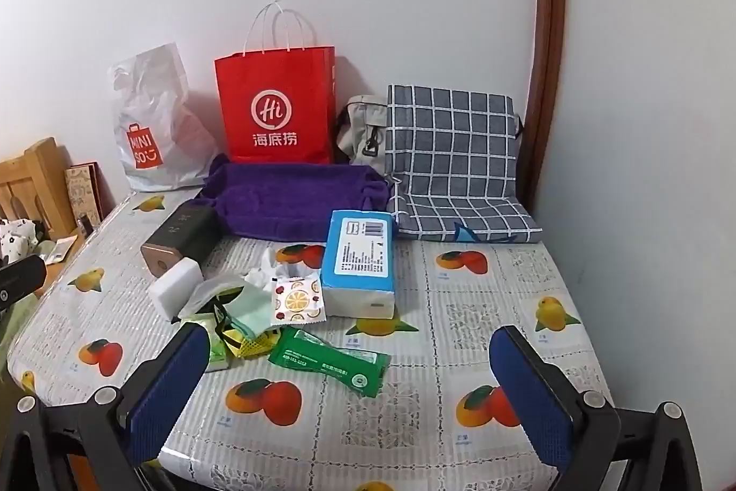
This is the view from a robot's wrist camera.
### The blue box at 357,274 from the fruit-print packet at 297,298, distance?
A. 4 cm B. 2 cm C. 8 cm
C

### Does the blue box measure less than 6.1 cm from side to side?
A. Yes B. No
B

